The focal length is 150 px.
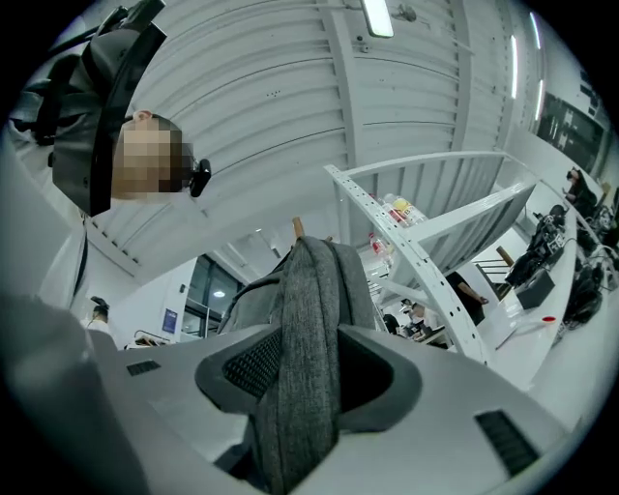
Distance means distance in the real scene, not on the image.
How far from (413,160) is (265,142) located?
46.42 inches

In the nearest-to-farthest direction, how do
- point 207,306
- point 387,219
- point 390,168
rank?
point 387,219 < point 390,168 < point 207,306

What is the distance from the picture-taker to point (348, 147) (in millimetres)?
1239

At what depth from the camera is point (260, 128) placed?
3.321ft

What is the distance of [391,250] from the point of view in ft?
1.463

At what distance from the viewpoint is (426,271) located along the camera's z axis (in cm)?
25.6

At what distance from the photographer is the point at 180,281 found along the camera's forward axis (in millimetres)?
2133

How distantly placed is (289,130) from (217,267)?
128.93 inches

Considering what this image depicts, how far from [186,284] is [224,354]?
10.496ft

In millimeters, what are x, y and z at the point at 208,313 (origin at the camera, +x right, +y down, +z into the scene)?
(-2167, 1390, 2607)

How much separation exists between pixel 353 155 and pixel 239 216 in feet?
4.396

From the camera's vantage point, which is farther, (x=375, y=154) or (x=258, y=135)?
(x=375, y=154)

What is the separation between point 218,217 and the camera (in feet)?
4.744

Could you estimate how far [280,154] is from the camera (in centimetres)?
121.4

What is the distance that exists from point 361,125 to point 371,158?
459 millimetres

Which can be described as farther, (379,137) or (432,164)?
(379,137)

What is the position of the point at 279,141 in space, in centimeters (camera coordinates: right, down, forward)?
(-27.9, -96.8, 113.4)

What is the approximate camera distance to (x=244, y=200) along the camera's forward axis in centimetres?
143.1

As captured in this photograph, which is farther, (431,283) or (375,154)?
(375,154)

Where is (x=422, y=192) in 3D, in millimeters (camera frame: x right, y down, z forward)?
(700, -349, 749)

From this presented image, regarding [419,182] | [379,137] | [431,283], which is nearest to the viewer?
[431,283]

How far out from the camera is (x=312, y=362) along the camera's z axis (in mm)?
84

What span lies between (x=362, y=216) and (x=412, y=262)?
1.848ft
